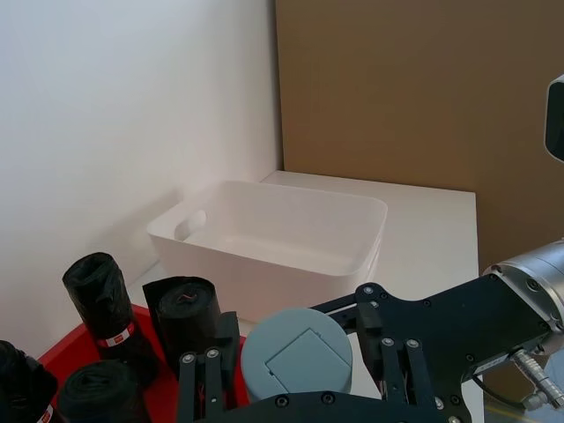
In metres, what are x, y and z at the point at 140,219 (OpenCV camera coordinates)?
(-0.227, 0.020, 0.550)

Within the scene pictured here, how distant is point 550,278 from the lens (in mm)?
194

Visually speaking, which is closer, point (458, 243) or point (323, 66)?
point (458, 243)

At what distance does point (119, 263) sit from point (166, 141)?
0.689ft

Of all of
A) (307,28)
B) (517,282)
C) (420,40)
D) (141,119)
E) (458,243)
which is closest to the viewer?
(517,282)

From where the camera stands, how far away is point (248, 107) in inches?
30.90

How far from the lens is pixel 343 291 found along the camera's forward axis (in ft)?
1.203

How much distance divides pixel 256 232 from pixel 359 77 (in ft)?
1.370

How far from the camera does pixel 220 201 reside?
0.609 m

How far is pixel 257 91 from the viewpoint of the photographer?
2.642 ft

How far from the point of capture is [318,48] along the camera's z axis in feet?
2.538

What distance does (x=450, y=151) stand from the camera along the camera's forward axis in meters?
0.745

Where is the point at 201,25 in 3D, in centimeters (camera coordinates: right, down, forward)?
(-14.4, -32.0, 60.6)

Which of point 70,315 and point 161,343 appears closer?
point 161,343

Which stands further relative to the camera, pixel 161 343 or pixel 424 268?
pixel 424 268

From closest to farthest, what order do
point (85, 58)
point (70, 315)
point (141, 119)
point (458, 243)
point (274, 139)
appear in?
point (85, 58), point (70, 315), point (141, 119), point (458, 243), point (274, 139)

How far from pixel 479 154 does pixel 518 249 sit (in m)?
0.238

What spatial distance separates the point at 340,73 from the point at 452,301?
67.4 centimetres

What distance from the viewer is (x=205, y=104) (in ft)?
2.135

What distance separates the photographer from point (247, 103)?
0.775 m

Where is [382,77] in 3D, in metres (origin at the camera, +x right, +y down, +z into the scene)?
(0.213, -0.279, 0.742)

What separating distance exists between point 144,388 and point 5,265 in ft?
0.675

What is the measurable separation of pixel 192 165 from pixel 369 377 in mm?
458
